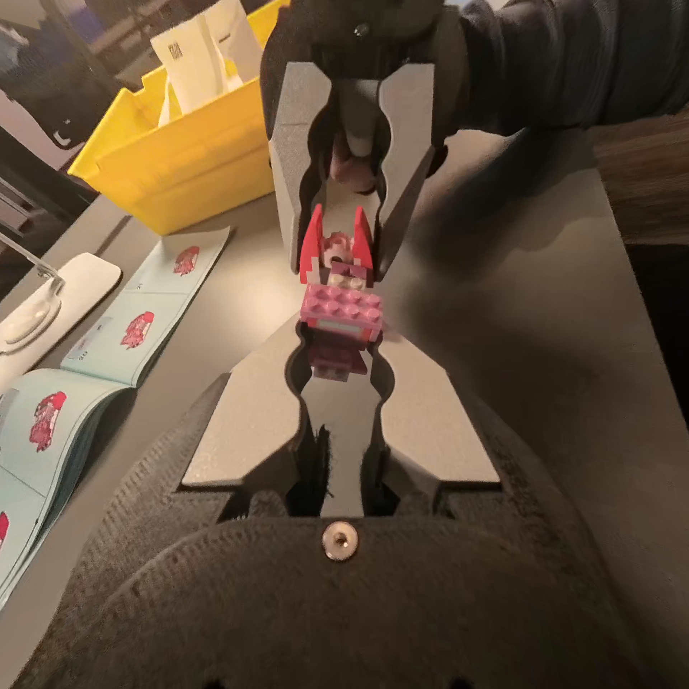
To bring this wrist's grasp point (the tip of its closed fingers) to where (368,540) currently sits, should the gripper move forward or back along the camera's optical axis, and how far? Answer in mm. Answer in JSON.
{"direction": "back", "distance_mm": 102}

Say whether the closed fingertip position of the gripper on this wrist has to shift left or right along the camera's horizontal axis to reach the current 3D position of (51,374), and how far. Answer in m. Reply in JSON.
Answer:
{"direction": "left", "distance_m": 0.274}

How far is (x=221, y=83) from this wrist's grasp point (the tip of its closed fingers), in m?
0.396

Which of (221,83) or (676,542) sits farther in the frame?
(221,83)

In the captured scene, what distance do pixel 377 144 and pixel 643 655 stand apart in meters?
0.261

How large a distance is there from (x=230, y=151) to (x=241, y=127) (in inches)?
1.08

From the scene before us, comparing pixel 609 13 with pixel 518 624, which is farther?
pixel 609 13

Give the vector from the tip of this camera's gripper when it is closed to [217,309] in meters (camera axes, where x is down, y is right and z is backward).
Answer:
(-0.017, -0.119, -0.120)

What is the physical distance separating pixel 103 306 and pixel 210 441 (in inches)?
14.87

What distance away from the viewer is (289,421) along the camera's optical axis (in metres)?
0.077

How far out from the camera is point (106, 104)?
6.385 feet

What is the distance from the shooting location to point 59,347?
326mm

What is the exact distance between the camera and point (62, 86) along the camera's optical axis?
5.492ft

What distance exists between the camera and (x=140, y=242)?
15.70 inches

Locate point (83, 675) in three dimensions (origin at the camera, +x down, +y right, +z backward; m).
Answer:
(0.043, -0.034, -0.037)

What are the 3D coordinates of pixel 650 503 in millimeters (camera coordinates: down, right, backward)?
(65, 126, -119)

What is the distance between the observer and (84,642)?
0.041 m

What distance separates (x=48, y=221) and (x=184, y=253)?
388.0 centimetres

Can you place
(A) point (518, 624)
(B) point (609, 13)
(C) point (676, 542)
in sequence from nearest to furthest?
(A) point (518, 624), (C) point (676, 542), (B) point (609, 13)

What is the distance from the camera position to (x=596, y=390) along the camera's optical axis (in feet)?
0.475

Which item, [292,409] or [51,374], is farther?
[51,374]

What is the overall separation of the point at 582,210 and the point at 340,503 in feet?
0.816

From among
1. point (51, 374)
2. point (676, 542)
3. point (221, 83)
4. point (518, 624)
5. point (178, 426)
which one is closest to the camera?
point (518, 624)

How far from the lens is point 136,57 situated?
169.7cm

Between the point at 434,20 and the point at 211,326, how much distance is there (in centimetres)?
24.6

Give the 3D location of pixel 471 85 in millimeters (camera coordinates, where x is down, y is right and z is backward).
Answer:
(-191, 94, -213)

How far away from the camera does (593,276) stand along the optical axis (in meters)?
0.175
